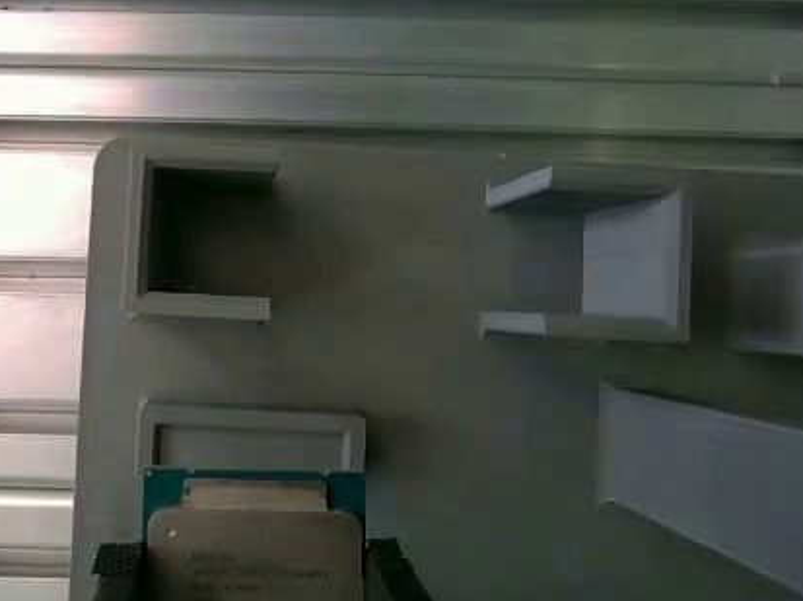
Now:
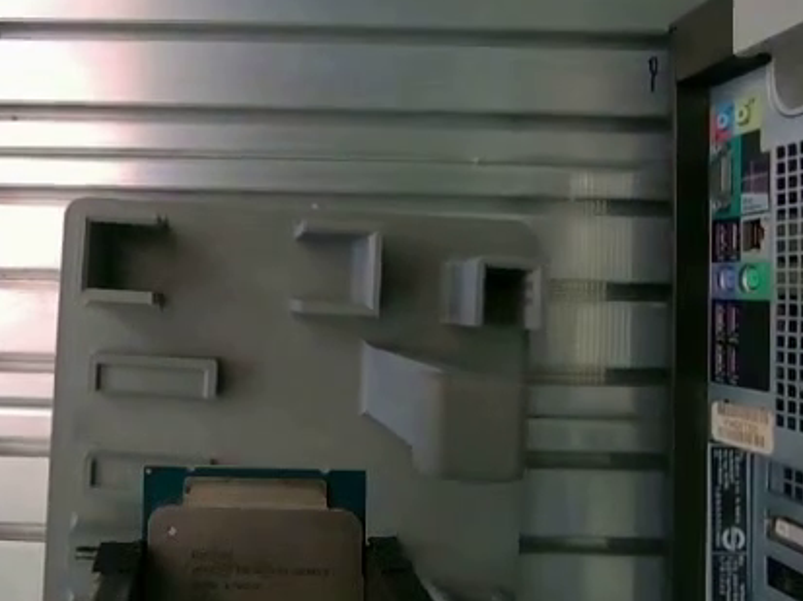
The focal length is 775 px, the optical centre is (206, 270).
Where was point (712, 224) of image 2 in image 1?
out of view
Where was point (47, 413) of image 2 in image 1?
[64, 503]
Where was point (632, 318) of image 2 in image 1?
out of view
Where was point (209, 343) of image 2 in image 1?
[345, 387]
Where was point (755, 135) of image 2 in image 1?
out of view
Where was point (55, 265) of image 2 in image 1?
[77, 253]
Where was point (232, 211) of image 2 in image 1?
[381, 159]
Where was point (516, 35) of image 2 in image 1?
out of view
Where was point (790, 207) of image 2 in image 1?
out of view
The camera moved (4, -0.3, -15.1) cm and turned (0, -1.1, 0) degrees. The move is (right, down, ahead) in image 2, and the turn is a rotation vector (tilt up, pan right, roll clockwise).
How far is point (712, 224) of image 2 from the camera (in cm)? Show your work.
In image 1: out of view, so can't triangulate
Estimated depth ≈ 34.1 cm
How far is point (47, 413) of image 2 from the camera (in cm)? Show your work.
In image 1: (64, 503)
Lens distortion: small
With the camera's turn undone = (64, 503) rotated by (0, 1.1, 0) degrees = (79, 502)
Disparity in y = 502 - 413 = 89 px
Pixels from centre = 502 - 270 = 232 px
Depth = (focal length · move down - pixels from centre · move ahead) / disparity = (775 · (-0.3) - 232 · (-15.1)) / 89 = (-232.5 - (-3503.2)) / 89 = 3270.7 / 89 = 36.7 cm
